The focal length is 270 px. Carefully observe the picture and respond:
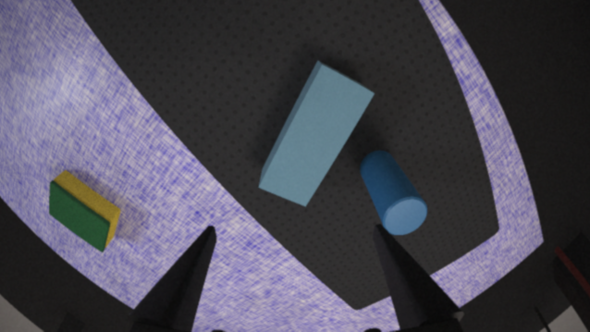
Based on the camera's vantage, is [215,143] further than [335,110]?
Yes

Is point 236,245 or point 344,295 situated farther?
point 344,295

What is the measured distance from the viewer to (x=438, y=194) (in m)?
0.251

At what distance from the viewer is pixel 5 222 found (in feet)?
3.632

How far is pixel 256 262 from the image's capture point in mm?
291

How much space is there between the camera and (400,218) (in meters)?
0.169

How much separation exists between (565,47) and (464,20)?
0.618 meters

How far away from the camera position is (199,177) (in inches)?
9.45

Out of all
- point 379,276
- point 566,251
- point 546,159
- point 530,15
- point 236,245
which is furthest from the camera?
point 566,251

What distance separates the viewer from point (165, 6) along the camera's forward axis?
0.169 metres

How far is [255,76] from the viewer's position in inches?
7.82

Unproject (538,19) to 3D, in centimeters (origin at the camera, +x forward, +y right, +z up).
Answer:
(63.9, 95.2, 57.0)

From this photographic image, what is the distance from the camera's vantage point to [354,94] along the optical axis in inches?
6.89

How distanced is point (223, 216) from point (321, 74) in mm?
169

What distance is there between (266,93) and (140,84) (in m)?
0.111

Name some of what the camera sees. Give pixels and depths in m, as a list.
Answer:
- sponge (82, 210): 0.223 m
- cylinder (392, 193): 0.171 m
- block (313, 133): 0.188 m

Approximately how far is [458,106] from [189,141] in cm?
24.1

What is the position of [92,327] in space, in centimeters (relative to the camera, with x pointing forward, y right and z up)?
(165.6, -184.2, -147.0)
